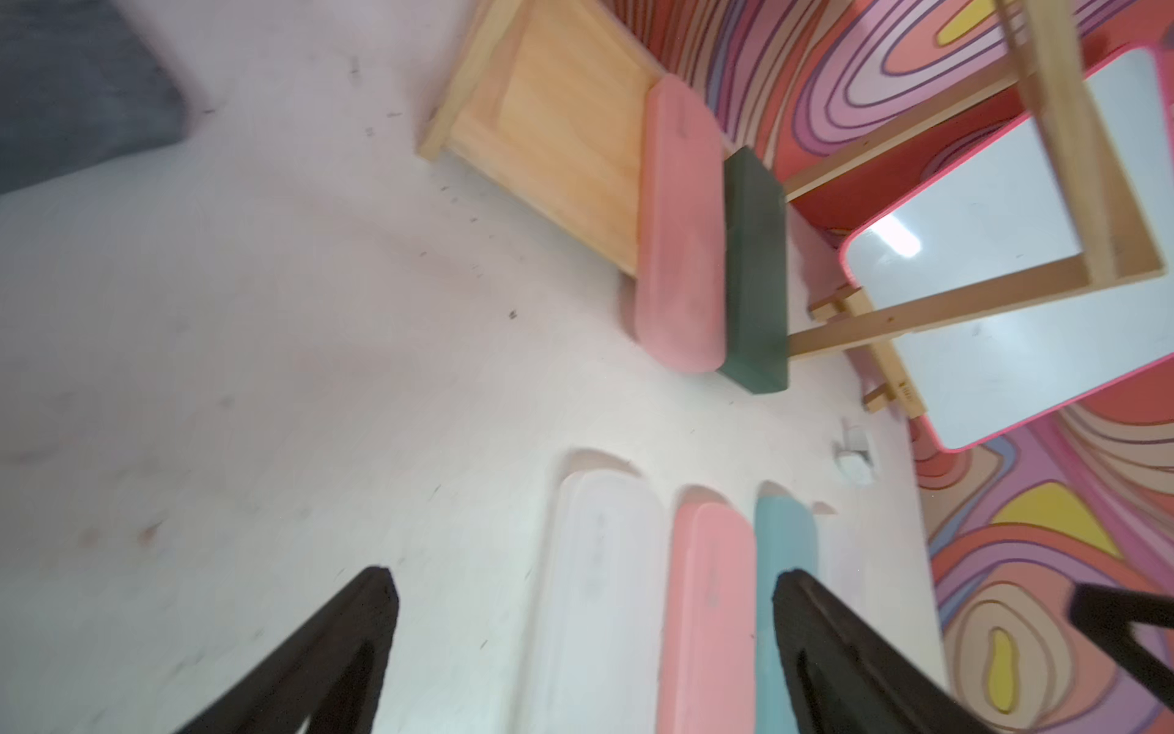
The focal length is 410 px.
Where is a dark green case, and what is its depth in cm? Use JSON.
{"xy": [756, 200], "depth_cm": 34.6}
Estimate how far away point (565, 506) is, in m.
0.226
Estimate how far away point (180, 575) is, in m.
0.131
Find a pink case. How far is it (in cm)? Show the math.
Position in the image: (682, 205)
Edge pixels: (678, 79), (680, 370)
Apparent size = sqrt((680 - 678)^2 + (370 - 79)^2) = 291 px
True size: about 21.1 cm
Depth = focal length * true size / apparent size = 410 * 21.1 / 291 = 29.7 cm
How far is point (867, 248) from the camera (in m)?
0.441
